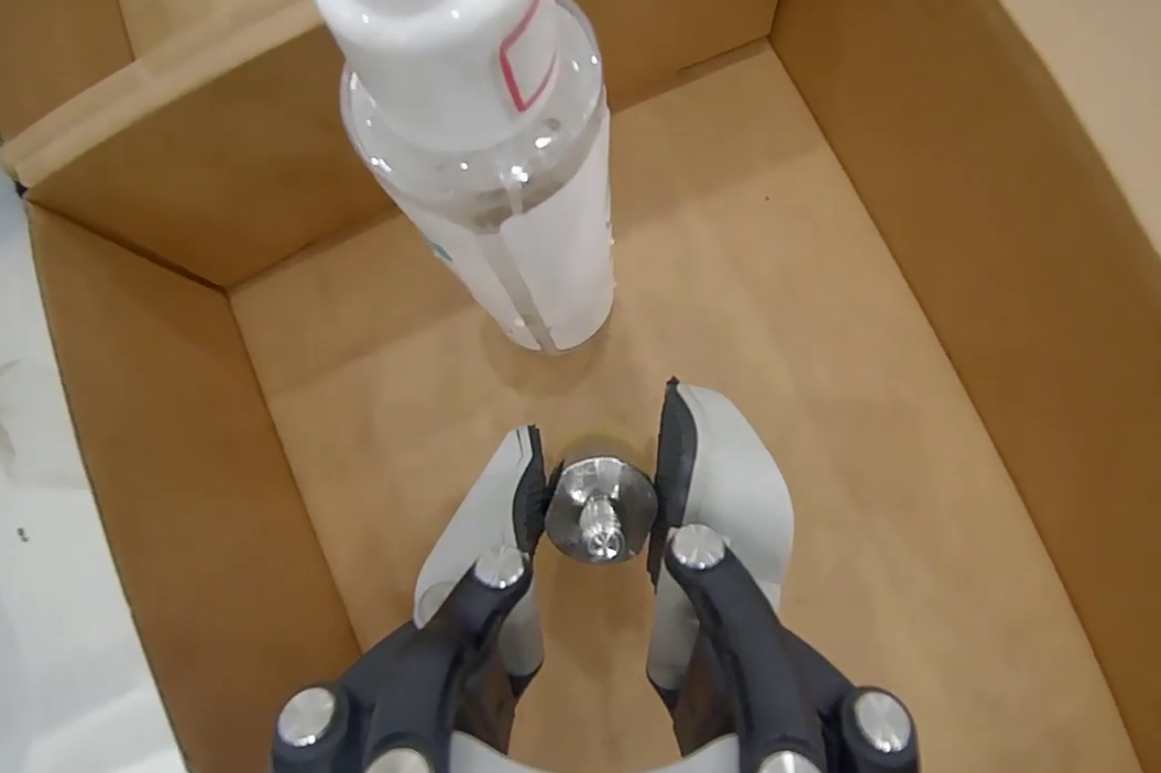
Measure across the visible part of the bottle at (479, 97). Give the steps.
True size: about 4.0 cm
Edge pixels: (346, 130), (602, 67)
Apparent size = sqrt((602 - 346)^2 + (130 - 67)^2) = 264 px
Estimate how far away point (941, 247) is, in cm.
14.1
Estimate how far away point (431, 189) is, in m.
0.08
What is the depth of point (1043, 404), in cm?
13.2
